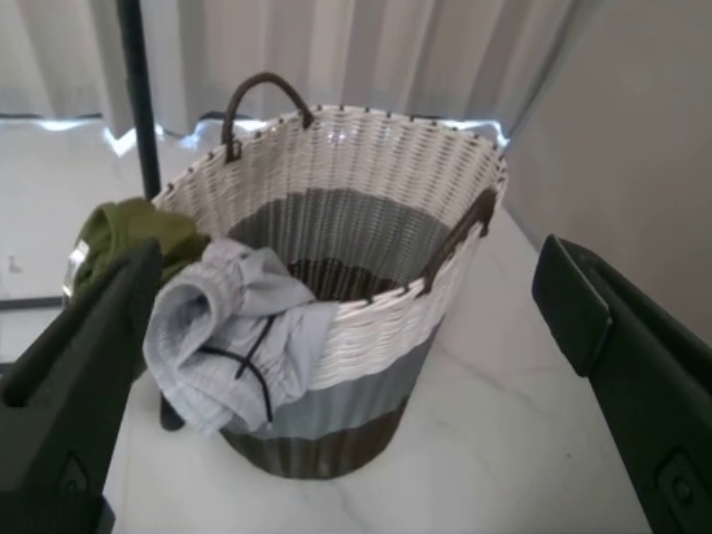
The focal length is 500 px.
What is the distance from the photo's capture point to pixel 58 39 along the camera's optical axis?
1.149 m

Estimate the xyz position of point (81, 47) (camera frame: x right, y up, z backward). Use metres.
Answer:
(-0.686, 0.550, -1.181)

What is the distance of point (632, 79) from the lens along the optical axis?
1.066 m

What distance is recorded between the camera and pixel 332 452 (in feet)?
2.347

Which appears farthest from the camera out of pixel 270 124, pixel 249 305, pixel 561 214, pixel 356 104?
pixel 356 104

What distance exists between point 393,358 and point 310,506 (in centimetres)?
36.4

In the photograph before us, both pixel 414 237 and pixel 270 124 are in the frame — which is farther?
pixel 414 237

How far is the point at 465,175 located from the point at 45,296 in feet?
2.687

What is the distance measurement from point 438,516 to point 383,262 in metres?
0.422

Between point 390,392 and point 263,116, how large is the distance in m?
1.021

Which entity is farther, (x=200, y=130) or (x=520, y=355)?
(x=200, y=130)

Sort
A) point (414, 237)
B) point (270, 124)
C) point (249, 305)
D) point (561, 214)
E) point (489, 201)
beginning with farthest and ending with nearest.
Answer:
point (561, 214) > point (414, 237) > point (270, 124) > point (489, 201) > point (249, 305)

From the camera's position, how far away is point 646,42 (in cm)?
103.1

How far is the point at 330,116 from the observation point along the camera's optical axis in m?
0.707

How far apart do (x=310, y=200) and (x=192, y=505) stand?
0.507 metres

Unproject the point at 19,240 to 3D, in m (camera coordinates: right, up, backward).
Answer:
(-0.729, 0.057, -1.016)

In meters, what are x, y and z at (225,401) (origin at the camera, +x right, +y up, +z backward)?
(-0.108, -0.111, -0.405)

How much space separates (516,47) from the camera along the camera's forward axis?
144.0 centimetres

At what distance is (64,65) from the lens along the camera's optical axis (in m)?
1.197

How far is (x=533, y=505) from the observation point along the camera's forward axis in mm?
846

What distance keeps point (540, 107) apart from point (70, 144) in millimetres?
1234

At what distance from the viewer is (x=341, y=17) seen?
4.120 ft

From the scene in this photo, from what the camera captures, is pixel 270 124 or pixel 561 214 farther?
pixel 561 214
